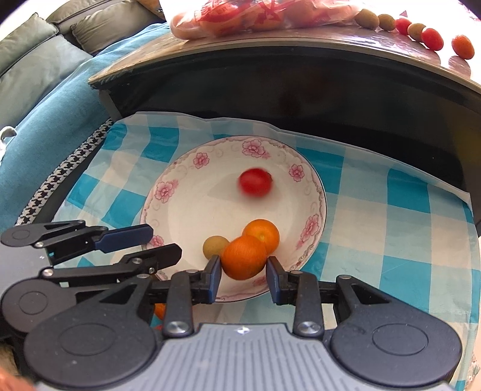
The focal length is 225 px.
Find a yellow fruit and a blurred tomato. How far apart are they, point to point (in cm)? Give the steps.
Yellow fruit: at (214, 245), depth ≈ 19.4 cm
Blurred tomato: at (256, 182), depth ≈ 21.9 cm
Gap in the image plane ≈ 6.9 cm
Depth gap = 21.9 - 19.4 = 2.5 cm
Total distance = √(gap in the image plane² + depth gap²) = √(6.9² + 2.5²) = 7.3 cm
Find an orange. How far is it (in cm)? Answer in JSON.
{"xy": [244, 260], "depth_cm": 13.2}
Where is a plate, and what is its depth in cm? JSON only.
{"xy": [186, 180], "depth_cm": 25.9}
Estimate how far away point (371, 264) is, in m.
0.177
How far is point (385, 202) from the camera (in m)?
0.203
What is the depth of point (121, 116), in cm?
33.2
